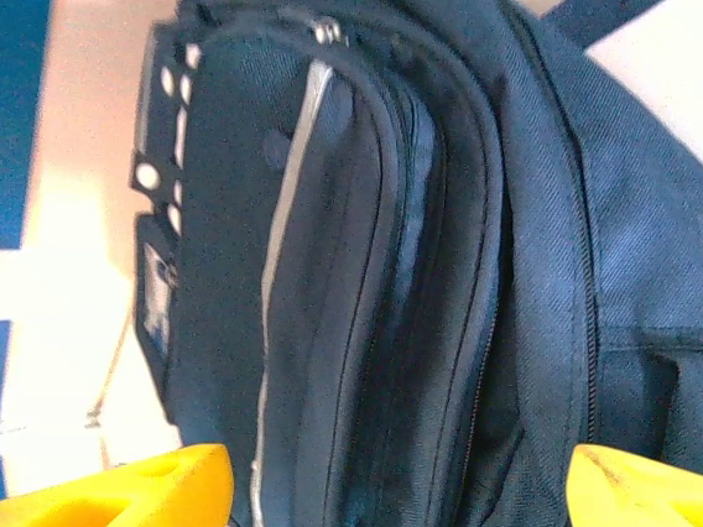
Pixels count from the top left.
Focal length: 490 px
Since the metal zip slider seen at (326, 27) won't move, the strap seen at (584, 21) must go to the left in the image to meet it.
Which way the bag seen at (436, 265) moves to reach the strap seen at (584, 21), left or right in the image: right.
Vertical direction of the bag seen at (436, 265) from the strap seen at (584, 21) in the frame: down
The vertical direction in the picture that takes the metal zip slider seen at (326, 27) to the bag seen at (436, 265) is down.
